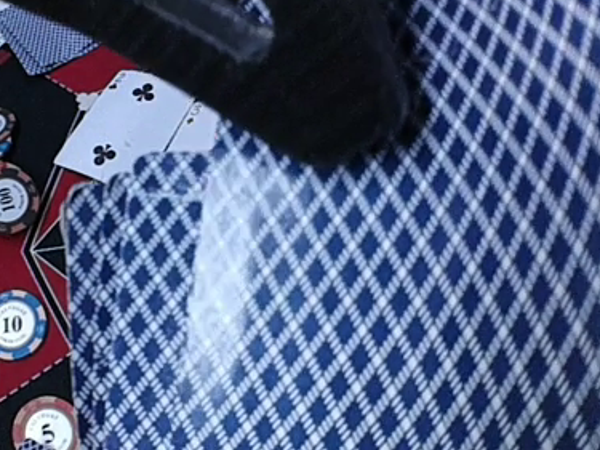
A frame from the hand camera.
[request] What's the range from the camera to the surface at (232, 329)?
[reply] 0.061 m
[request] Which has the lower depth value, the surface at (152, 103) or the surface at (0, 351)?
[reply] the surface at (0, 351)
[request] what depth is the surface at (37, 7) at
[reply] 0.056 m
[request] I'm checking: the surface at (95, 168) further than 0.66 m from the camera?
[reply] no
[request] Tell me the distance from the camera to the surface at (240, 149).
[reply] 0.065 m
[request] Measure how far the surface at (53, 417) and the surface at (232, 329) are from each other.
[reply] 0.235 m
